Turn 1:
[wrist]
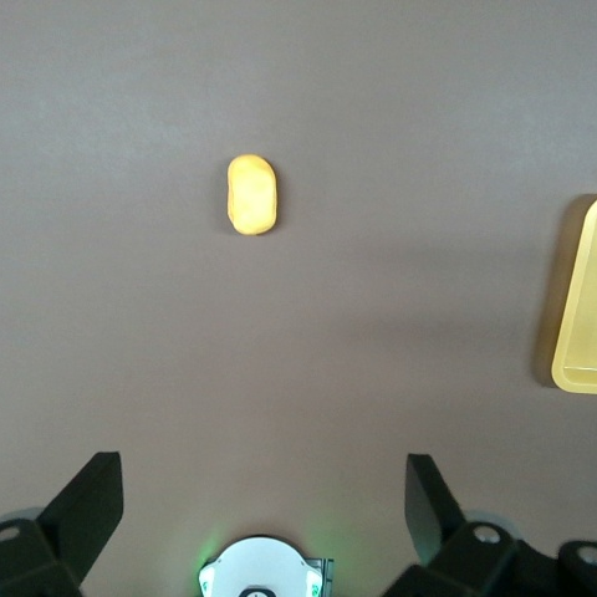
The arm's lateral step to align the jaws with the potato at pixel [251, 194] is 1.6 in left.
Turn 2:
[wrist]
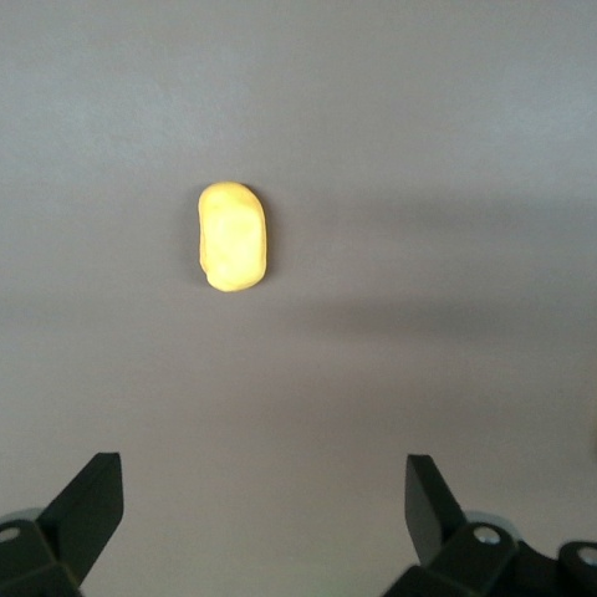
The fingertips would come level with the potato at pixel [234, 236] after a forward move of 9.0 in.
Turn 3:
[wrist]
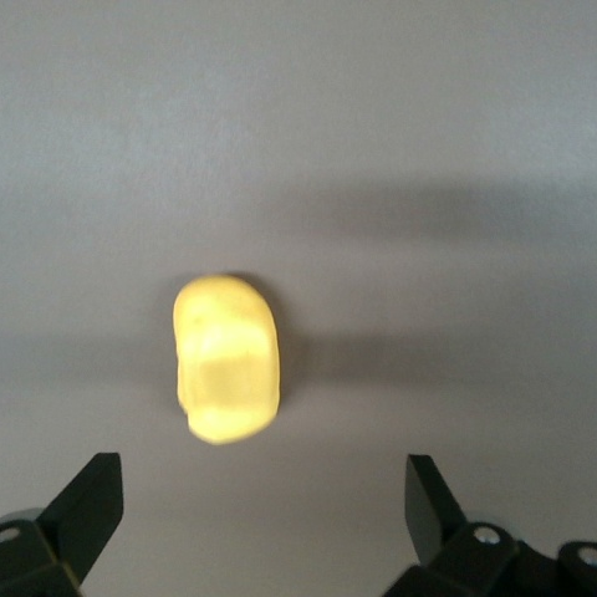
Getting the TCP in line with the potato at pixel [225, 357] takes 1.0 in left and 1.1 in up.
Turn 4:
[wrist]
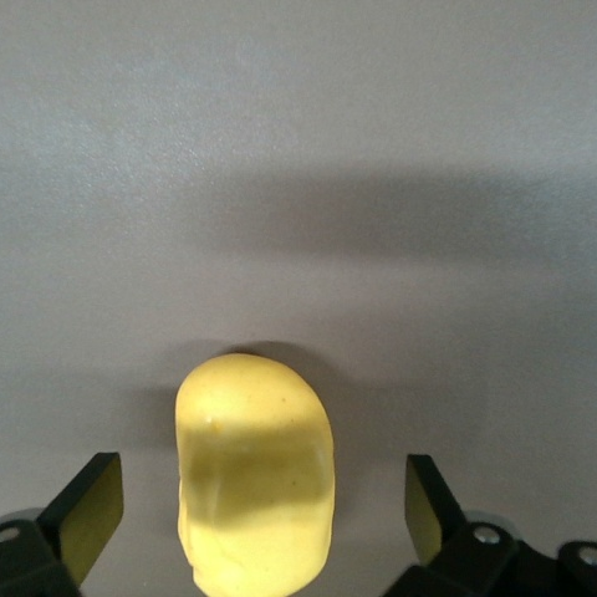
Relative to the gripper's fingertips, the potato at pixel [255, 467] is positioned 0.1 in left, 0.5 in up and 0.5 in back.
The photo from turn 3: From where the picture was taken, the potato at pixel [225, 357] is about 9.5 in away.
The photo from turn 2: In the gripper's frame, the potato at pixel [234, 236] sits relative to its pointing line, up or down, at 3.8 in up.
